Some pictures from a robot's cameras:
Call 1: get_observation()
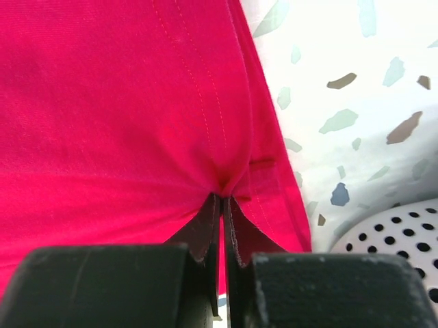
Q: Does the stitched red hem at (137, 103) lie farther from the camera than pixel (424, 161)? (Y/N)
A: N
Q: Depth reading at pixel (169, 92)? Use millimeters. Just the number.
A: 122
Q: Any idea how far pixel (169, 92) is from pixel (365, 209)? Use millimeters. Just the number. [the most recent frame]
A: 153
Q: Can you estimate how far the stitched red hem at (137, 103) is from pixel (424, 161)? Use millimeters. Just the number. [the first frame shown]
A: 173
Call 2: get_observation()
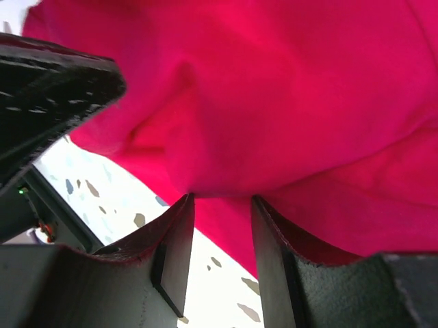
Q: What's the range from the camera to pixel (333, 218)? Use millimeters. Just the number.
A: 125
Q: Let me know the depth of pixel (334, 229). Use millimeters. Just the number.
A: 127
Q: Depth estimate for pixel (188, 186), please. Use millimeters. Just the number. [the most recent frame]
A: 146
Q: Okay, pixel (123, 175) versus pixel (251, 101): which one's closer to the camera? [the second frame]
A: pixel (251, 101)
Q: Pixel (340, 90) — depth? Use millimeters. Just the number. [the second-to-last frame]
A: 131
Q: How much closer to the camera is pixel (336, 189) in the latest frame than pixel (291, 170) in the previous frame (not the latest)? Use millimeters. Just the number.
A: 33
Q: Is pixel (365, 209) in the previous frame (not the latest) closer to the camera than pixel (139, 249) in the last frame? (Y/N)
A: N
